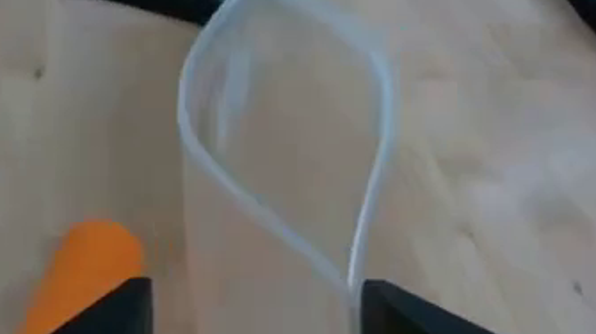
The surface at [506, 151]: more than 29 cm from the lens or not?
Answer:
yep
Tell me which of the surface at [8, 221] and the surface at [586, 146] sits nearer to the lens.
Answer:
the surface at [8, 221]
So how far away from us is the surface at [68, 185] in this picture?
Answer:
32.7 cm
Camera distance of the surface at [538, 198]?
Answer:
41.4 cm
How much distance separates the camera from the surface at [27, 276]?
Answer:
28.4 cm
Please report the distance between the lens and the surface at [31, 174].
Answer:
32.5 cm
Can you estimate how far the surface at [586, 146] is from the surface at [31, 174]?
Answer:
39.0 cm
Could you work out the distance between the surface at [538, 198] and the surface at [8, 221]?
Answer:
33.9 cm
